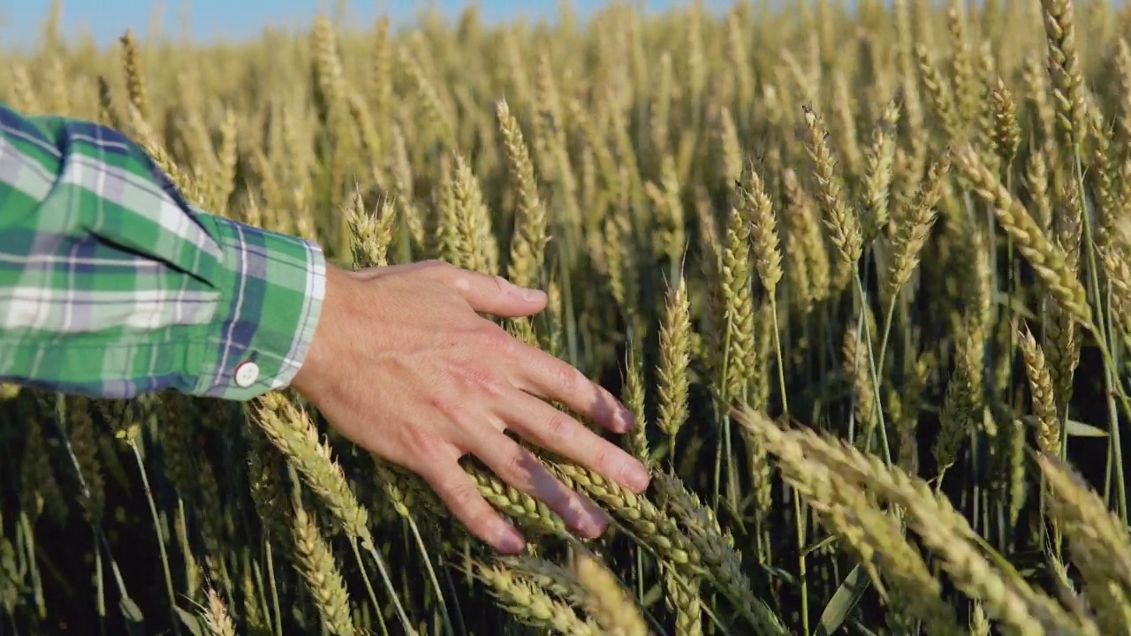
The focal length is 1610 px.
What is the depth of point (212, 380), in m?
0.90
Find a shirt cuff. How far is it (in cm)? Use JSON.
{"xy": [261, 311], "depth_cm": 89.9}
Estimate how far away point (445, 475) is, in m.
0.92
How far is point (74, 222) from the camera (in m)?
0.83
